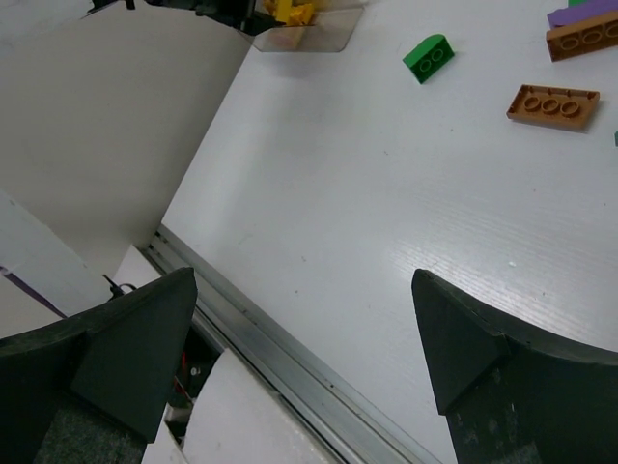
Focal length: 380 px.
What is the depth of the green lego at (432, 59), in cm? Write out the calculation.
Physical size ≈ 3.7 cm
Endpoints: (418, 44), (440, 68)
Size in the image = √((440 - 418)² + (68 - 44)²) = 33 px
Depth = focal length · physical size / size in the image = 380 · 3.7 / 33 = 42.6 cm
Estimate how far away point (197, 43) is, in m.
0.72
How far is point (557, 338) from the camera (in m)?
0.08
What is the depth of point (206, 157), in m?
0.71
